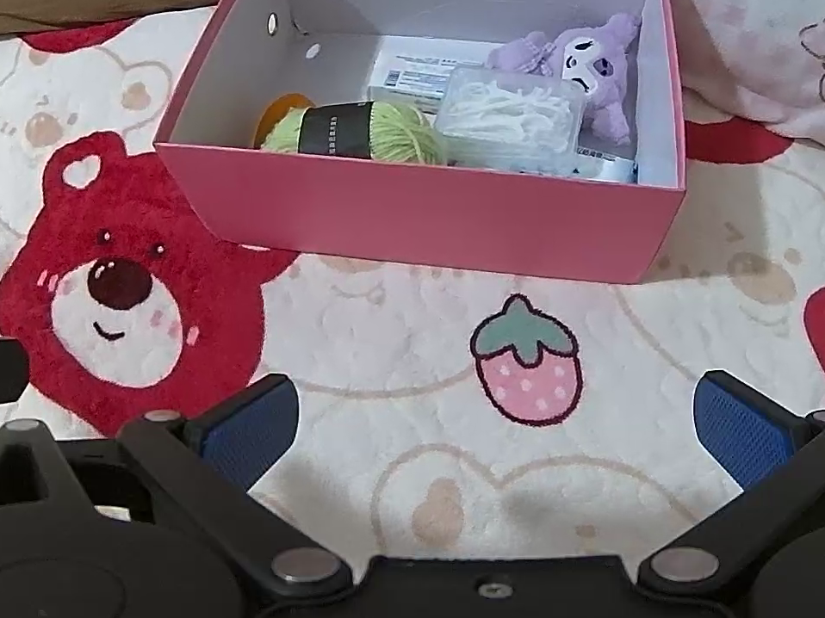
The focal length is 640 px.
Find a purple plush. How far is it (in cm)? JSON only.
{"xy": [588, 57], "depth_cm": 44.1}
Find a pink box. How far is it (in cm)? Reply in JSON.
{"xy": [430, 210], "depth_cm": 34.5}
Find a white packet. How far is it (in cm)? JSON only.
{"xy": [416, 64], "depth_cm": 46.1}
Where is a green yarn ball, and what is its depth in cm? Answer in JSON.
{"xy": [360, 131], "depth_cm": 36.2}
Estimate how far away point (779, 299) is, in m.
0.393
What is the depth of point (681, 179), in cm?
31.1
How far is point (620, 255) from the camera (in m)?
0.366
